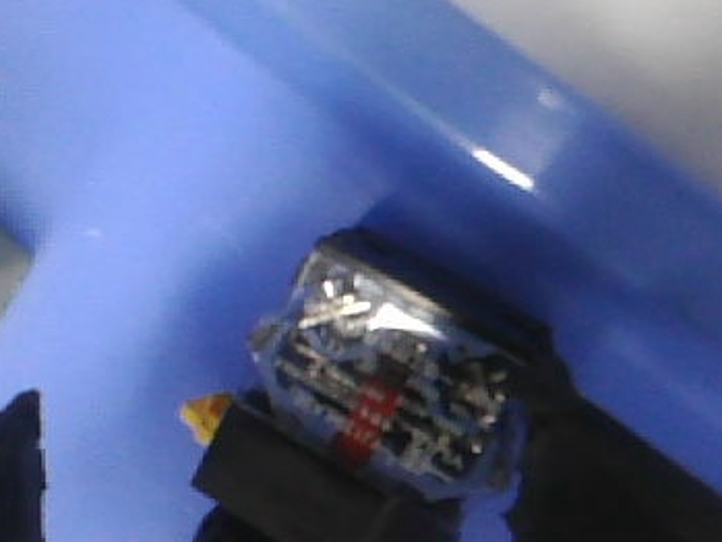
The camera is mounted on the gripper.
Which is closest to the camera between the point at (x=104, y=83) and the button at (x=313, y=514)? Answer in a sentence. The button at (x=313, y=514) is closer.
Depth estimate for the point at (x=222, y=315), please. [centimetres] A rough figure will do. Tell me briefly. Depth: 16 centimetres.
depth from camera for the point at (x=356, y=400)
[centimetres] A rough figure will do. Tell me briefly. Maybe 13 centimetres.
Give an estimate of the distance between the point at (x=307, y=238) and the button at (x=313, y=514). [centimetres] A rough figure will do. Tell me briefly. Roughly 4 centimetres.
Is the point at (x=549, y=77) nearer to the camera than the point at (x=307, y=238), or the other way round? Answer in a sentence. I'd say the point at (x=549, y=77).
